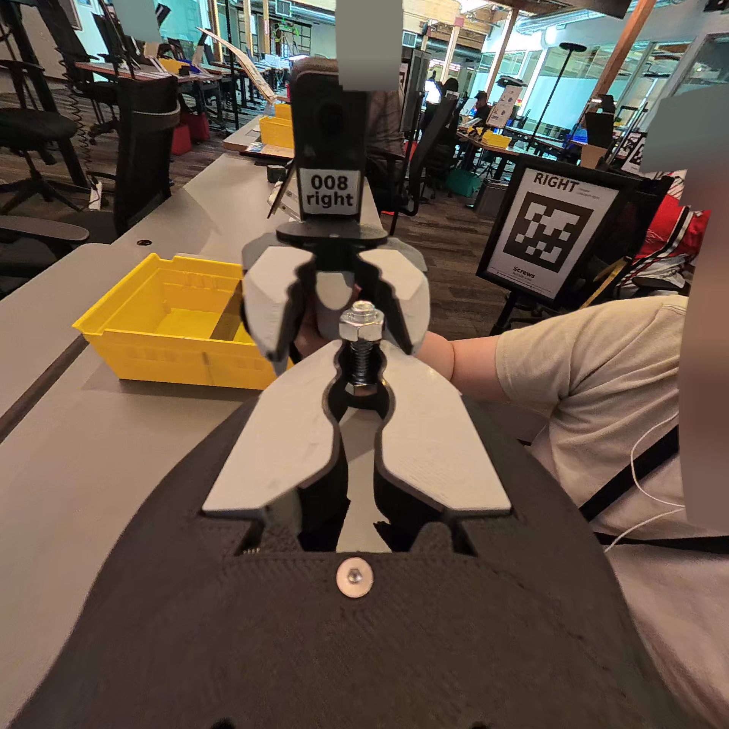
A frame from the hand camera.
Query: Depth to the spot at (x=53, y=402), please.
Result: I'd estimate 0.40 meters.
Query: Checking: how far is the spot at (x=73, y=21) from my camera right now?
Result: Maybe 3.29 meters.
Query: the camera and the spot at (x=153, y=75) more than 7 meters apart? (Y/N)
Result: N
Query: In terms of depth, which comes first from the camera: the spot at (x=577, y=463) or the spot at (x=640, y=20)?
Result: The closer one is the spot at (x=577, y=463).
